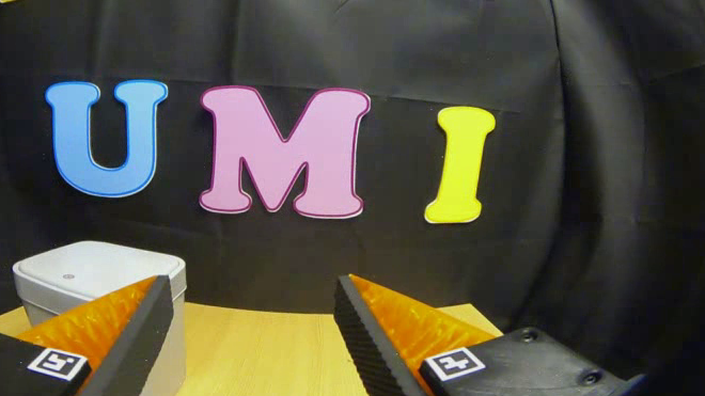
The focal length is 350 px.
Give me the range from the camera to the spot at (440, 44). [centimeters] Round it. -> Approx. 78 centimeters.
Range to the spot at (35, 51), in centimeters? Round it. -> Approx. 46 centimeters.
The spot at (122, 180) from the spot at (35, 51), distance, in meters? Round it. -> Approx. 0.43 meters.
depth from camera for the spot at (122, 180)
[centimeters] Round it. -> Approx. 62 centimeters.
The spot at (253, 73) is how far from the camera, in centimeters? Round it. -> Approx. 66 centimeters.
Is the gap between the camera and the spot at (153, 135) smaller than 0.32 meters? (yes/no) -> No.
